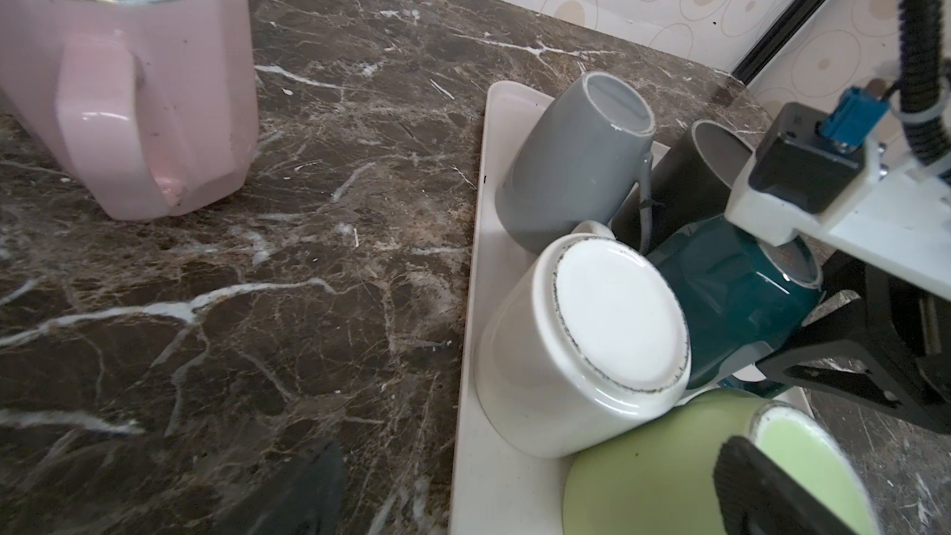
If the screen darkens row by row starting at the bottom, which of the dark teal mug at pixel 747,287 or the green mug at pixel 644,531 goes dark first?
A. the dark teal mug B. the green mug
B
Should a rope on the pink mug at pixel 120,70 be pulled rightwards to centre it in the frame?
A. no B. yes
B
Which direction, right or left in the image, do you nudge the dark teal mug at pixel 747,287 to move it farther from the white mug at pixel 584,353?
A. right B. left
A
A graduated filter darkens the photo progressively toward its bottom edge. Which of the white mug at pixel 584,353 or the green mug at pixel 644,531 gets darkened more?
A. the green mug B. the white mug
A
Pick the item nearer the photo's left edge: the white mug at pixel 584,353 or the dark teal mug at pixel 747,287?
A. the white mug B. the dark teal mug
A
Does dragging the pink mug at pixel 120,70 leftward take it away from the middle of the image?
A. no B. yes
B
